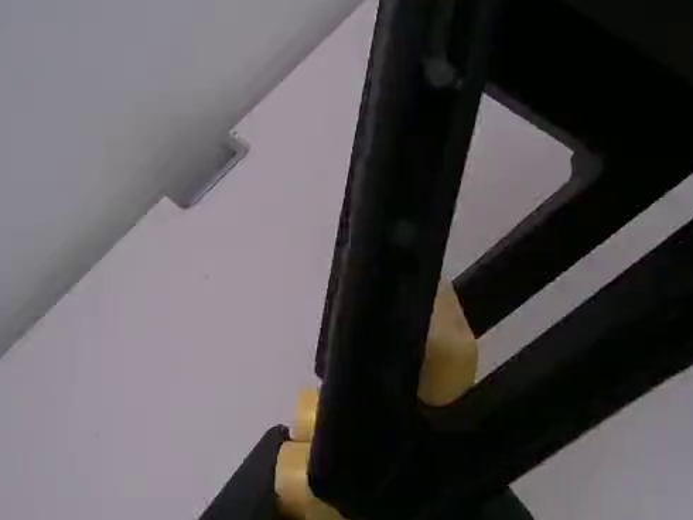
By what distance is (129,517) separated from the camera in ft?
0.996

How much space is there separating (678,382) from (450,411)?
233 mm

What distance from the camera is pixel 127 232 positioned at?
414 mm

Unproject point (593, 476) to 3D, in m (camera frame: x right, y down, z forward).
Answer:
(0.109, 0.096, 0.240)

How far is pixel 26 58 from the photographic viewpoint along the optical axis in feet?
1.090

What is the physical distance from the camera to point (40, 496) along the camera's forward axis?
0.329m

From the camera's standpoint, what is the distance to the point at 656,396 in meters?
0.246

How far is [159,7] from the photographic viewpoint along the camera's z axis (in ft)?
1.211

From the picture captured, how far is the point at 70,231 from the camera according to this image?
16.07 inches

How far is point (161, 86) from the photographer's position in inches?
15.71

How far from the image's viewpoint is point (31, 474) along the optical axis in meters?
0.339

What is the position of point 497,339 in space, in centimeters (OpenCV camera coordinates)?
(7.8, 4.1, 28.2)

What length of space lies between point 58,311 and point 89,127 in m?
0.132

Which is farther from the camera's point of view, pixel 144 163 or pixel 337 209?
pixel 144 163

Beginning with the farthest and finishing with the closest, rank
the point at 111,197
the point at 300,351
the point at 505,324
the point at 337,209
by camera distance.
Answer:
1. the point at 111,197
2. the point at 337,209
3. the point at 300,351
4. the point at 505,324

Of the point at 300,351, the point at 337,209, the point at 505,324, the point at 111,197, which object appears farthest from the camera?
the point at 111,197

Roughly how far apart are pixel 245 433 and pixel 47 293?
0.711 feet

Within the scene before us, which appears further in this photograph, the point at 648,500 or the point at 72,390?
the point at 72,390

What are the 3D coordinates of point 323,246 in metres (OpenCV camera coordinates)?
(-0.014, -0.008, 0.347)

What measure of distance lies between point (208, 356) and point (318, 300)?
0.248ft

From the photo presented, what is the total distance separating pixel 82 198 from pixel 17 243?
53 mm

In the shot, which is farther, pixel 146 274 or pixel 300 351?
pixel 146 274

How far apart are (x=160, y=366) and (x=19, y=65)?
0.657ft
